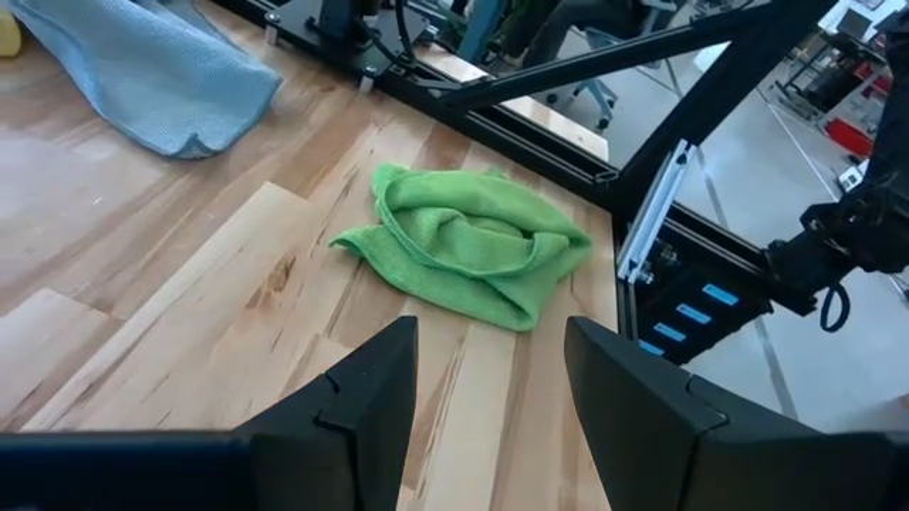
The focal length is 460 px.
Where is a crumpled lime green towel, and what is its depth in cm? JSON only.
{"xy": [470, 243], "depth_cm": 34.7}
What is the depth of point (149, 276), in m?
0.261
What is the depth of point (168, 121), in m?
0.338
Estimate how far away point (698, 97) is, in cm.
44.1
